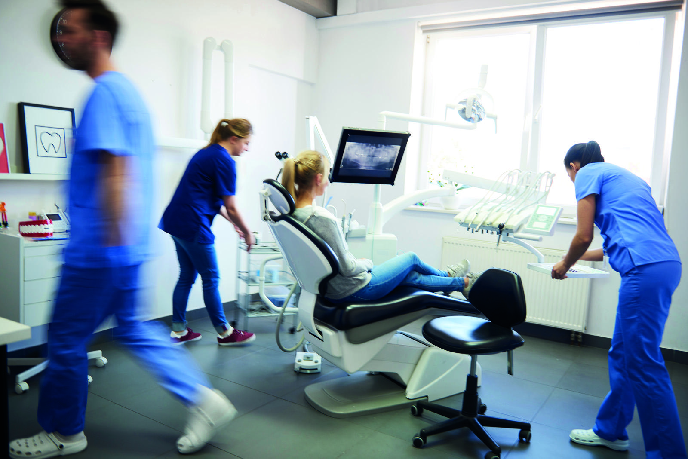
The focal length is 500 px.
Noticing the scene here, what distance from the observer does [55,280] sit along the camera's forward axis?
2.46 metres

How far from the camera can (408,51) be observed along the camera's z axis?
416 cm

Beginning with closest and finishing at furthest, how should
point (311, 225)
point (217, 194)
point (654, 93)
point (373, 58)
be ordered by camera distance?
1. point (311, 225)
2. point (217, 194)
3. point (654, 93)
4. point (373, 58)

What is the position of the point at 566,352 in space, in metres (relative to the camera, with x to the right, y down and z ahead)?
(1.50, 0.83, 3.40)

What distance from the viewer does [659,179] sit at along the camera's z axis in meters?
3.49

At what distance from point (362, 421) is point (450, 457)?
43 cm

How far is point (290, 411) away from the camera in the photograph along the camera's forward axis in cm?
232

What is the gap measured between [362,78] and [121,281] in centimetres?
326

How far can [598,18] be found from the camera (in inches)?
141

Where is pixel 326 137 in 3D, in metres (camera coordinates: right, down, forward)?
(-0.16, -0.84, 4.58)

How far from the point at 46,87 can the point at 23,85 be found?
12cm

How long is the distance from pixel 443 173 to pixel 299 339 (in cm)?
150

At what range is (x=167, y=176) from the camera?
3.38m

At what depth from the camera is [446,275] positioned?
2676 mm

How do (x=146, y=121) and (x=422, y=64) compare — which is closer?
(x=146, y=121)

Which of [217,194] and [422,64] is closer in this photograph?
[217,194]

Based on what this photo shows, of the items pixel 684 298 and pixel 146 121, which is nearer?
pixel 146 121

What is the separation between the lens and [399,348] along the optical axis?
2.41m

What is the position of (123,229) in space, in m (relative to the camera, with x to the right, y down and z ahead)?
(-0.69, 0.00, 1.57)

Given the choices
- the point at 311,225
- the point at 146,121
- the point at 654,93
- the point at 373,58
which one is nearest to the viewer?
the point at 146,121

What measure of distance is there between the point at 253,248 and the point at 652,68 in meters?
3.04

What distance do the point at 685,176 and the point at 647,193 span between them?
4.71ft

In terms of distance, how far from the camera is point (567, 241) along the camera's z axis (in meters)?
3.59
